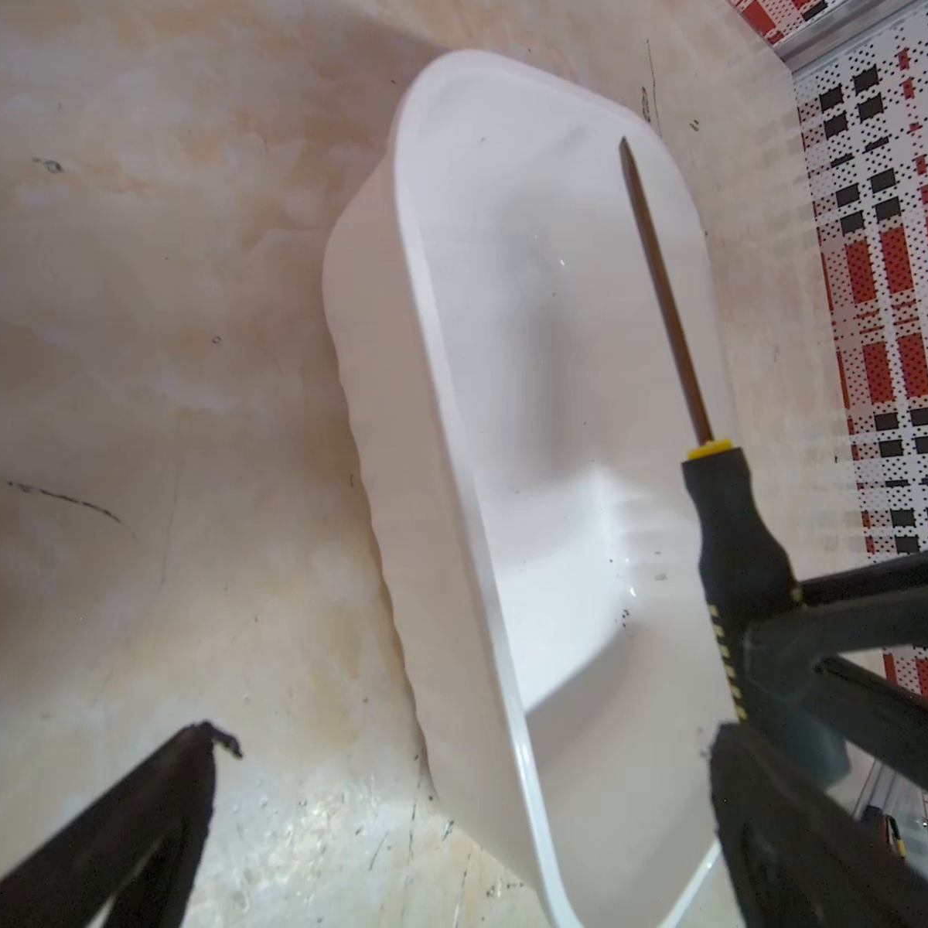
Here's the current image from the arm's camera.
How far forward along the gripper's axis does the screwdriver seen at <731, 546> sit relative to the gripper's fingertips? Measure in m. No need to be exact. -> About 0.06 metres.
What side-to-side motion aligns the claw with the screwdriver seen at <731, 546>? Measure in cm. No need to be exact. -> I'd say 8 centimetres to the right.
